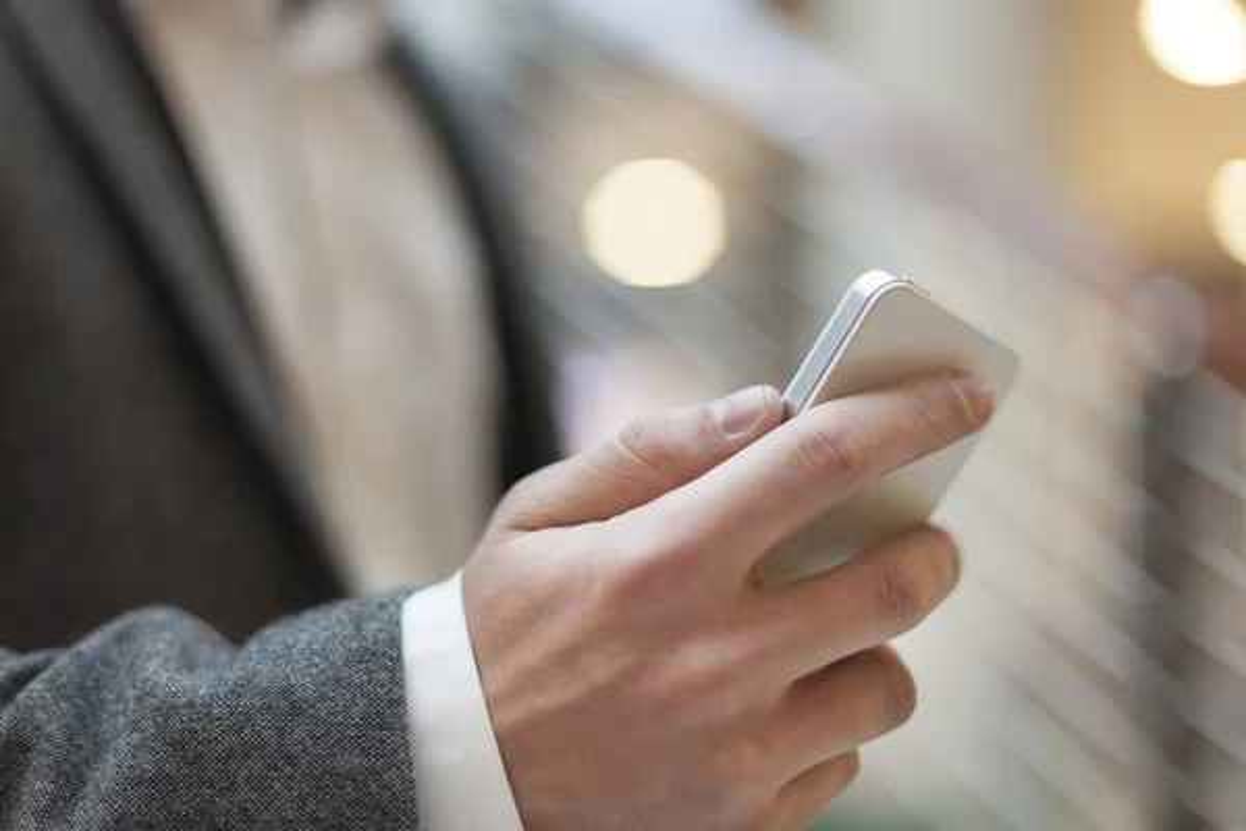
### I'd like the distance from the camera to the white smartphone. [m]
0.497 metres

